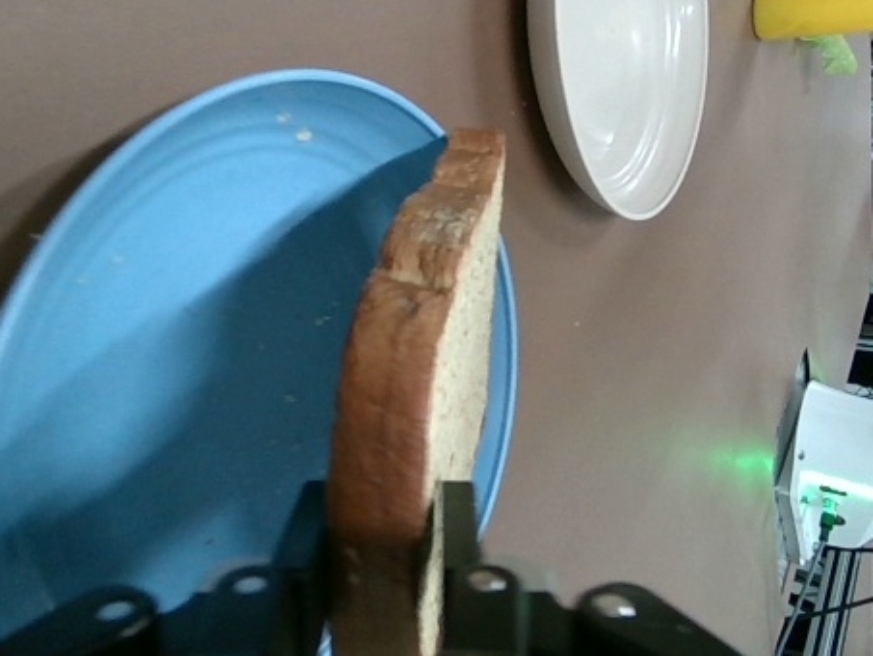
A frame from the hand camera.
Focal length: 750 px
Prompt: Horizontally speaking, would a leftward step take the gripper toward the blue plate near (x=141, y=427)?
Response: yep

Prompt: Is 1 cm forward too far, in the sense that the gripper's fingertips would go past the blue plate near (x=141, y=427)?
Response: nope

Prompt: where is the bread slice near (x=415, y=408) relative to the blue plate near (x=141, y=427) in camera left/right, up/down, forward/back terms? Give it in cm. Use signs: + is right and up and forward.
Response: 6.9, 1.7, -5.5

